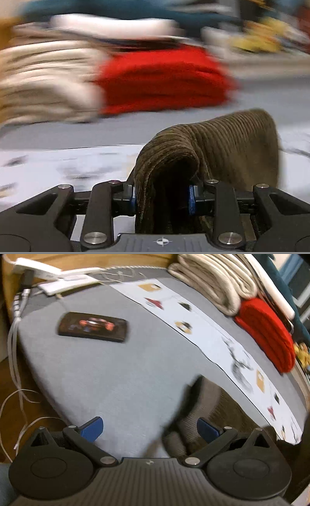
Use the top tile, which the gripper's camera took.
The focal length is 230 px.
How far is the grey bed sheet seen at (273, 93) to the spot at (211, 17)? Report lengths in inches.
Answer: 20.0 in
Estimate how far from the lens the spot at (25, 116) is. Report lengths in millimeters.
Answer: 1057 mm
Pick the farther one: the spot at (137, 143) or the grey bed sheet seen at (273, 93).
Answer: the grey bed sheet seen at (273, 93)
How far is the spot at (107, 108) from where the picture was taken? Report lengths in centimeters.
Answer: 103.1 cm
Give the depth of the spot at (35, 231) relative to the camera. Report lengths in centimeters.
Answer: 5.7 cm
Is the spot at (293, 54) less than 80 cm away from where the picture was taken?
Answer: no
